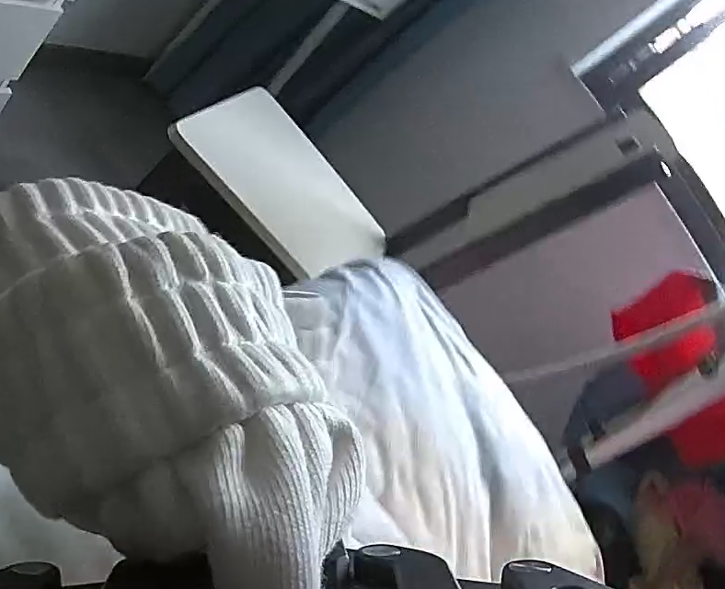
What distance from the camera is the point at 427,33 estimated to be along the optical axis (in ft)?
5.255

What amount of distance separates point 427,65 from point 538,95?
290mm

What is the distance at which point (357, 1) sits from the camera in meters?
1.416

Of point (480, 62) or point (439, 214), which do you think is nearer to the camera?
point (439, 214)

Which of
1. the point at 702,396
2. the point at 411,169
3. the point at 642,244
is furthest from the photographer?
the point at 411,169

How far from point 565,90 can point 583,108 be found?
0.062 meters

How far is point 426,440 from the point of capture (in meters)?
0.473

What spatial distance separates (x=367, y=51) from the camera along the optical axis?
1.640 meters

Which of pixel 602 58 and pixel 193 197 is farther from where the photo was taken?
pixel 602 58

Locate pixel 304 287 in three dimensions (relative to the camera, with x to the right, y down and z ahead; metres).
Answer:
(-0.044, -0.005, 0.528)

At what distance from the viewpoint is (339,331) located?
0.492 metres

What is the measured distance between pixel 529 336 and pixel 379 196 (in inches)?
21.04

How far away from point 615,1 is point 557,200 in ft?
3.050

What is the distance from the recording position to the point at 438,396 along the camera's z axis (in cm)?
52.4

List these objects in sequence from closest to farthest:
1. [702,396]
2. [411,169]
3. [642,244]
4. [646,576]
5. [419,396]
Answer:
[419,396], [702,396], [646,576], [642,244], [411,169]

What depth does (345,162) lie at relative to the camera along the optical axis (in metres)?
1.817

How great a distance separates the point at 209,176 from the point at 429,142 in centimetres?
87.6

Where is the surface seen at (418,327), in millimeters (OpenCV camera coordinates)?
(46, 27, 572)

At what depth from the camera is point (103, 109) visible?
159.1cm

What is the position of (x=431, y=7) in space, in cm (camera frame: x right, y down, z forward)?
(18.2, -70.0, 157.7)

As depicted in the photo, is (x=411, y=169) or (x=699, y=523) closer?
(x=699, y=523)

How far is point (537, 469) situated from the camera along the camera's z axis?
1.881ft

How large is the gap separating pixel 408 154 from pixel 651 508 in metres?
1.042
